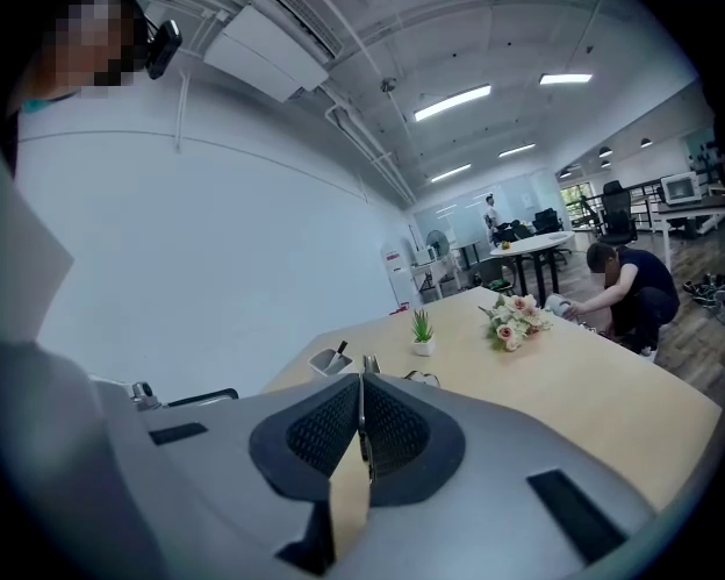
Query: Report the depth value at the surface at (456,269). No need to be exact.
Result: Maybe 136 in.
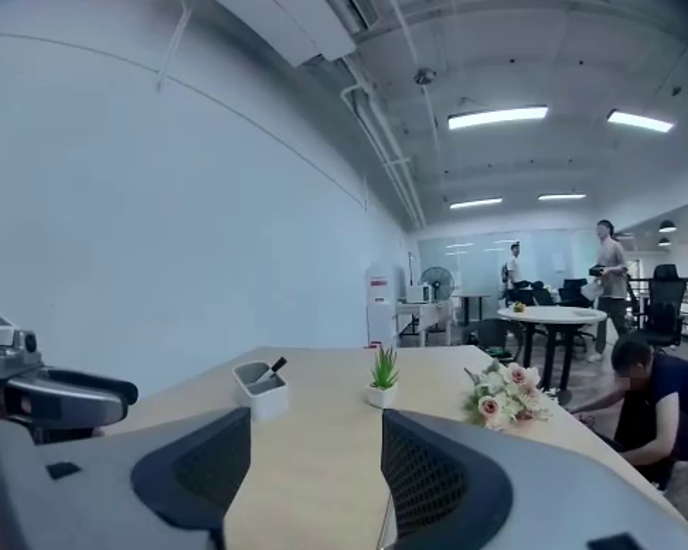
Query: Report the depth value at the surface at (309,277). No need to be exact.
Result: Maybe 63 in.
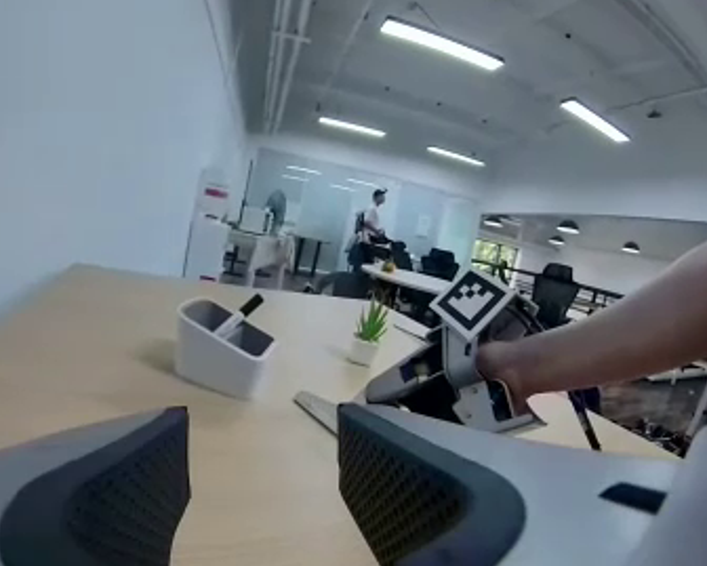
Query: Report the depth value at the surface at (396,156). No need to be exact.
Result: Maybe 209 in.
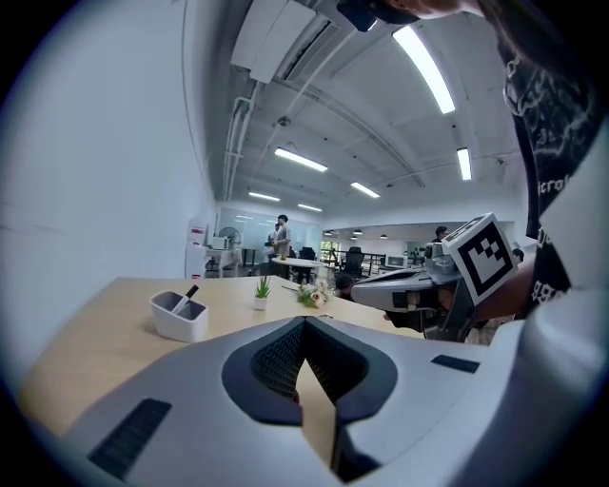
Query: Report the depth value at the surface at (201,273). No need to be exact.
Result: Maybe 83 in.
